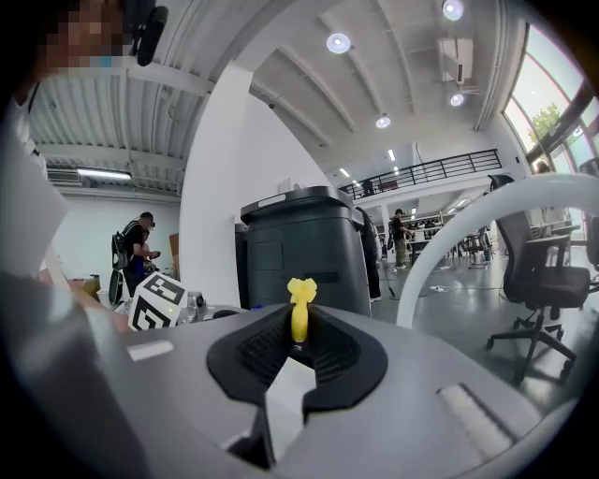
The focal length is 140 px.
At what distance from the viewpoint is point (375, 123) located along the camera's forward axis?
399.2cm

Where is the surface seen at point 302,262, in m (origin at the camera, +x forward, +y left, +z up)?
(0.516, 0.001, -0.101)

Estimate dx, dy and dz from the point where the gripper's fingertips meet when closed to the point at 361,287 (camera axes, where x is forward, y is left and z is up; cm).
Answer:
(39.6, -23.4, -15.0)

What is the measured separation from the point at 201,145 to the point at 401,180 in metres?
6.070

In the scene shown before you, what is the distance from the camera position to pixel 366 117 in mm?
3948

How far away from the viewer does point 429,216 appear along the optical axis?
13.048 ft

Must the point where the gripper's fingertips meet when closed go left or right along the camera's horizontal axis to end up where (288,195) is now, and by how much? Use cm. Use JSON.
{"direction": "left", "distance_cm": 4.4}

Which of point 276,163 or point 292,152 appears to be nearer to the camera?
point 276,163

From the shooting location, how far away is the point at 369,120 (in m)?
4.001

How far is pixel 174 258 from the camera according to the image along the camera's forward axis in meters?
1.242

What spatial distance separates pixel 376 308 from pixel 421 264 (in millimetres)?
2136

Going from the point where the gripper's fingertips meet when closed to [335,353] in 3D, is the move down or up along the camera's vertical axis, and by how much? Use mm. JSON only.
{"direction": "down", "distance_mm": 18}

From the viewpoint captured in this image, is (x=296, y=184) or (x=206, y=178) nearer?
(x=206, y=178)

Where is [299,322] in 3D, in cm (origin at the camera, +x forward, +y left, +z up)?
(9.1, 0.3, -6.2)

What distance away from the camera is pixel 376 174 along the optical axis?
535.3 cm

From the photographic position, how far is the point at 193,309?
15.5 centimetres

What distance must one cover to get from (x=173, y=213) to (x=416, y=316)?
4852 mm

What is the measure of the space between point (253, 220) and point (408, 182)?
5925mm

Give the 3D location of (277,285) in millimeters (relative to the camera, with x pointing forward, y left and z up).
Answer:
(554, 104, -208)

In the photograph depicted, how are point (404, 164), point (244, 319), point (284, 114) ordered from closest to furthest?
point (244, 319) < point (284, 114) < point (404, 164)

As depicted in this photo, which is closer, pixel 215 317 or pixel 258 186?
pixel 215 317

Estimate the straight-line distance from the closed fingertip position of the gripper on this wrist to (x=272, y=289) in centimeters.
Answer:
50.4

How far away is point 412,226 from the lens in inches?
166.47

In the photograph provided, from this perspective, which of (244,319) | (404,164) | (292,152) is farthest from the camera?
(404,164)

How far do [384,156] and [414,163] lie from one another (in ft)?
3.996

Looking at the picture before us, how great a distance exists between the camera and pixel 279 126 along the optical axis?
2.340 m

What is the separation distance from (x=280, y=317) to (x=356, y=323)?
1.86 inches
